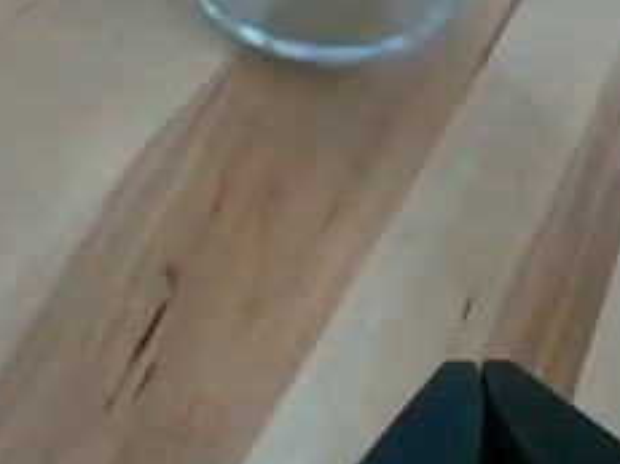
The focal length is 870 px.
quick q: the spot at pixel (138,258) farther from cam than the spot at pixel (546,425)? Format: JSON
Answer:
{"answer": true}
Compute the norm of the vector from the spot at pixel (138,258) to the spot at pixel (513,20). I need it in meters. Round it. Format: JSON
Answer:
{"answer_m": 0.12}
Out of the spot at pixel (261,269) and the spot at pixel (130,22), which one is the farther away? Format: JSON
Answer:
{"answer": "spot at pixel (130,22)"}
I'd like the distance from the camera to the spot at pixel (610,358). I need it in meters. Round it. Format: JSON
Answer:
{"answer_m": 0.16}
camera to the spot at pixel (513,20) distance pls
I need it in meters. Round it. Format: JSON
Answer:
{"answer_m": 0.21}
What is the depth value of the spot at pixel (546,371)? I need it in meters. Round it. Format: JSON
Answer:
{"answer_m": 0.15}
